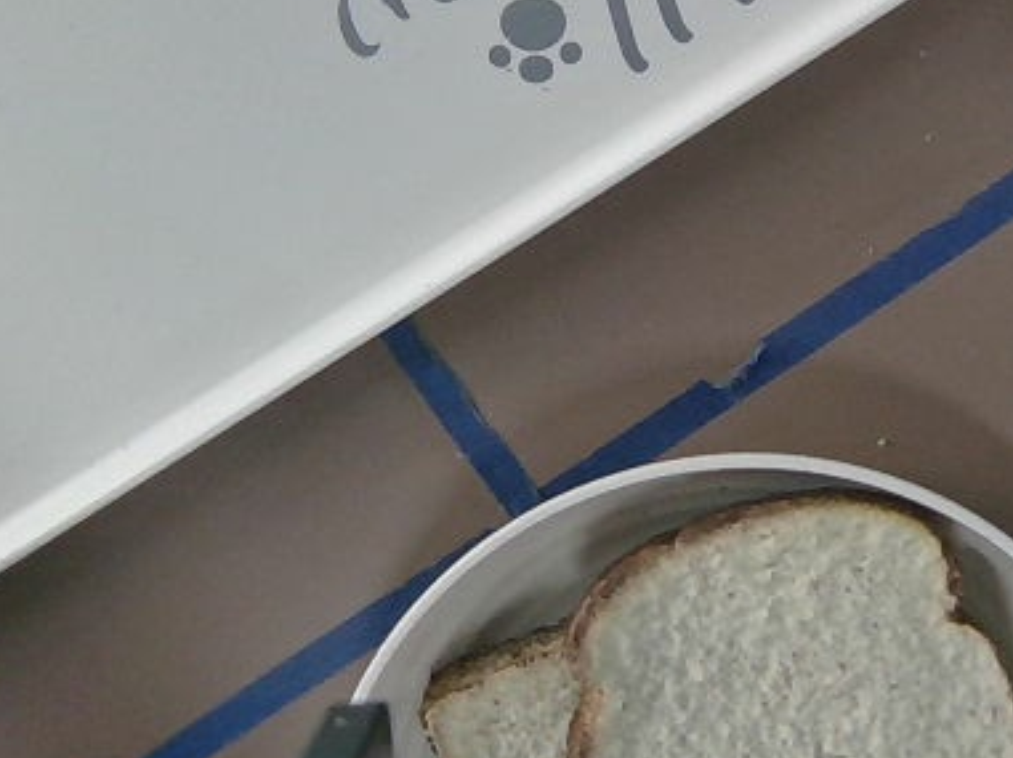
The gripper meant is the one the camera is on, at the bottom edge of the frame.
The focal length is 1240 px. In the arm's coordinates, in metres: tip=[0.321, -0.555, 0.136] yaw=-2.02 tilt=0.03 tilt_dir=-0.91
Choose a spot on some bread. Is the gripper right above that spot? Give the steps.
Bread: pixel (798, 743)
Going straight down, the gripper lands at: (718, 483)
Offset right in the image ~ 0.017 m
Offset up in the image ~ -0.057 m
Image right, in the arm's axes = (cos(yaw), sin(yaw)) = (cos(-2.02), sin(-2.02)) = (-0.434, -0.901)
Image up, in the arm's axes = (-sin(yaw), cos(yaw)) = (0.901, -0.434)
Move = offset right * image right + offset up * image up = 0.017 * (-0.434, -0.901) + (-0.057) * (0.901, -0.434) = (-0.059, 0.009) m
Target = tip + move = (0.321, -0.555) + (-0.059, 0.009) = (0.262, -0.546) m
Length of the move = sqrt((-0.059)**2 + 0.009**2) = 0.060 m
Lined up (within 0.02 m)? 0.060 >= 0.02, so no
